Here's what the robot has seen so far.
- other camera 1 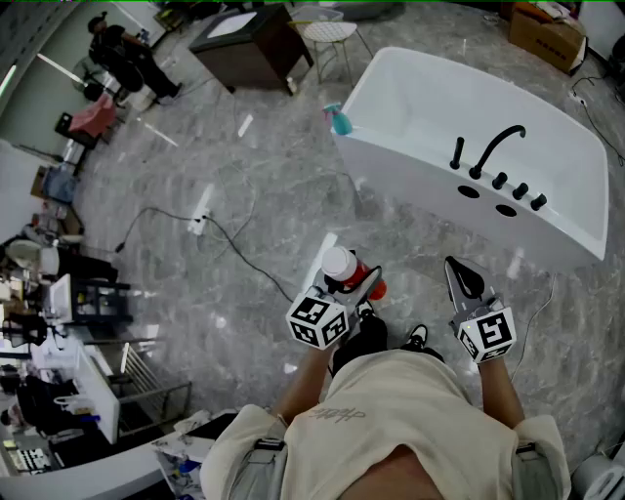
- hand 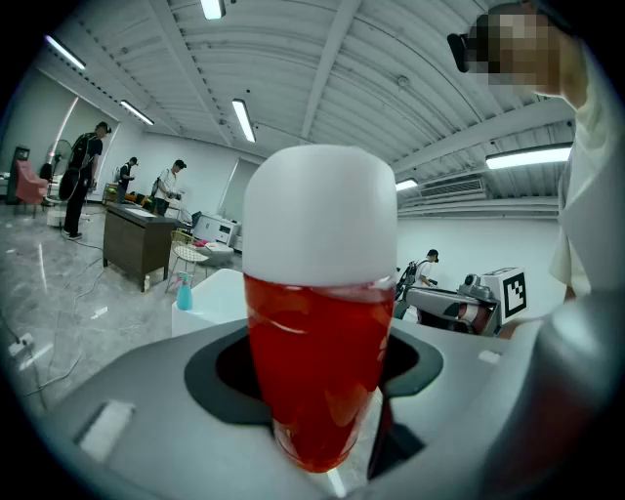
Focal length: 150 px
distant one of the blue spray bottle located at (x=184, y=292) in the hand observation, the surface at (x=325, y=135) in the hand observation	The surface at (x=325, y=135) in the hand observation
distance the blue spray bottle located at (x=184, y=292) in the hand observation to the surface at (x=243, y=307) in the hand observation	32.2 cm
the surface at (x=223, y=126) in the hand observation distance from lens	222.2 cm
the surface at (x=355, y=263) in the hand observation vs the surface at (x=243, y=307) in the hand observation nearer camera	The surface at (x=355, y=263) in the hand observation
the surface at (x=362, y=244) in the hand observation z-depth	6.5 cm
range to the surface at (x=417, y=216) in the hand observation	329.0 cm
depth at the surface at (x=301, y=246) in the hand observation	6.3 cm
